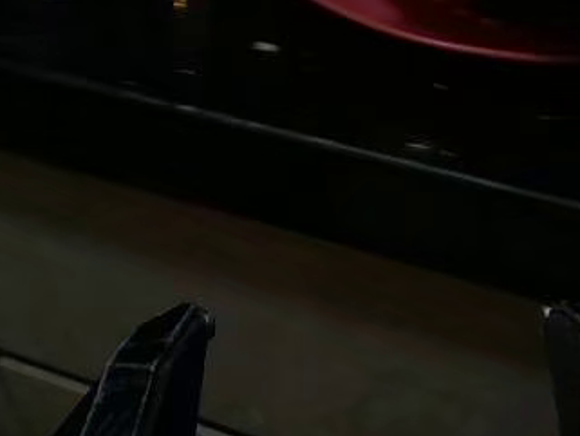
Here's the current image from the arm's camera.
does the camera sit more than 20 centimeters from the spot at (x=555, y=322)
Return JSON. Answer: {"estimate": false}
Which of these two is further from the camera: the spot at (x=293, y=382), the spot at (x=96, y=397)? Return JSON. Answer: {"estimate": "spot at (x=293, y=382)"}
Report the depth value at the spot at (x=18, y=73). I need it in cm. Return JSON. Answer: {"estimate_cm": 27.6}
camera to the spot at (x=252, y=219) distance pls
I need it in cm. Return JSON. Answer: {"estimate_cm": 27.9}
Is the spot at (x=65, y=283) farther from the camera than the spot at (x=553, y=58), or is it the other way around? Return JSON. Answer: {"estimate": "spot at (x=65, y=283)"}
